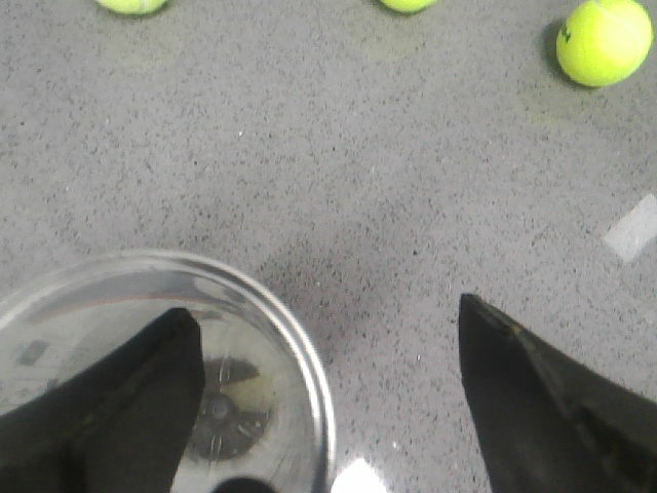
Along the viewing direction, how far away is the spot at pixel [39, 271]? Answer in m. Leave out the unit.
0.297
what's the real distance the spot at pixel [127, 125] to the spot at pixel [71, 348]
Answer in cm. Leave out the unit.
14.6
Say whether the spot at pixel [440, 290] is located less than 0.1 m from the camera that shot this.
Nope
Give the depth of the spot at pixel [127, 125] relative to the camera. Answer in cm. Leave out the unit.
33.9
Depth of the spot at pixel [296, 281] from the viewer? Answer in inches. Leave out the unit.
12.7
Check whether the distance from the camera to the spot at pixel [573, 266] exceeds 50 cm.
Nope
